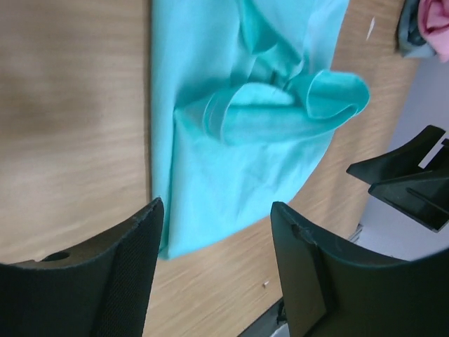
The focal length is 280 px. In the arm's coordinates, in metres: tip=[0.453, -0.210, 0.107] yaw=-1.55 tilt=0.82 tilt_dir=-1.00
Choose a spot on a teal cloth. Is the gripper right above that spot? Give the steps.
Teal cloth: pixel (250, 103)
Where the gripper would land: (137, 152)
Gap right in the picture ~ 0.098 m
Gap up in the picture ~ 0.025 m
Picture right, in the arm's axes = (cos(yaw), sin(yaw)) = (cos(-1.55), sin(-1.55)) = (0.021, -1.000)
Picture up, in the arm's axes = (-sin(yaw), cos(yaw)) = (1.000, 0.021)
Move = gap right * picture right + gap up * picture up = 0.098 * (0.021, -1.000) + 0.025 * (1.000, 0.021) = (0.027, -0.097) m
Goal = tip + move = (0.453, -0.210) + (0.027, -0.097) = (0.480, -0.307) m
Length of the move = sqrt(0.027**2 + (-0.097)**2) = 0.101 m
Lined up (within 0.02 m)? 0.101 >= 0.02, so no
